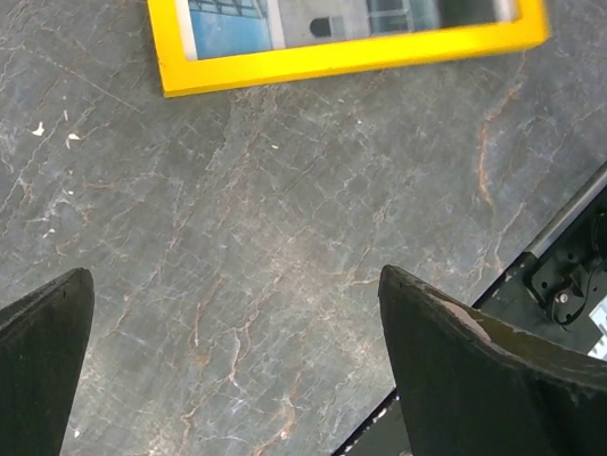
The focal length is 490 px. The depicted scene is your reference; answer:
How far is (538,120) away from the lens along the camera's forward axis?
0.498 metres

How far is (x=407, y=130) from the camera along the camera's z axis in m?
0.449

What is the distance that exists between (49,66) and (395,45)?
28.5cm

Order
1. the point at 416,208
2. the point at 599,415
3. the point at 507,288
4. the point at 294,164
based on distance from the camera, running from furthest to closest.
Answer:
the point at 507,288 > the point at 416,208 > the point at 294,164 > the point at 599,415

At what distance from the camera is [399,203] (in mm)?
445

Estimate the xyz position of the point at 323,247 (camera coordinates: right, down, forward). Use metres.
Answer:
(0.016, 0.016, 0.419)

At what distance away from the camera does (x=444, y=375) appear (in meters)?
0.106

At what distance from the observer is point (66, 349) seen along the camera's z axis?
118 mm

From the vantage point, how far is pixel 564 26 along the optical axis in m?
0.511

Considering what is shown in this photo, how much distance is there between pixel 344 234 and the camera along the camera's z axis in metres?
0.426

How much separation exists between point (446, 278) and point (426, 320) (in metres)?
0.359

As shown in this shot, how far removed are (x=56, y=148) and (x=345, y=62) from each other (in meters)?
0.243

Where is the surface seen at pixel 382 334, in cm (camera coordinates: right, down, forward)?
(6.6, 9.1, 43.7)

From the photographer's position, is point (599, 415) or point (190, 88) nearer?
point (599, 415)

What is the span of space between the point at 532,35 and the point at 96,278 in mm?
441

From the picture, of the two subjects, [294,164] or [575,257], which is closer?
[294,164]

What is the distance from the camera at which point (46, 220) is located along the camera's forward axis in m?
0.344

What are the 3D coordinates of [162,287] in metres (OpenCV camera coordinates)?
(-0.110, 0.046, 0.373)

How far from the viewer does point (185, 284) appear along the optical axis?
0.379 meters

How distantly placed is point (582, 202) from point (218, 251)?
1.186 ft

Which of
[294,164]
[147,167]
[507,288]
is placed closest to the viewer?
[147,167]

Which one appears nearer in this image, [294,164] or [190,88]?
[190,88]

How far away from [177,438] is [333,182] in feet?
0.789
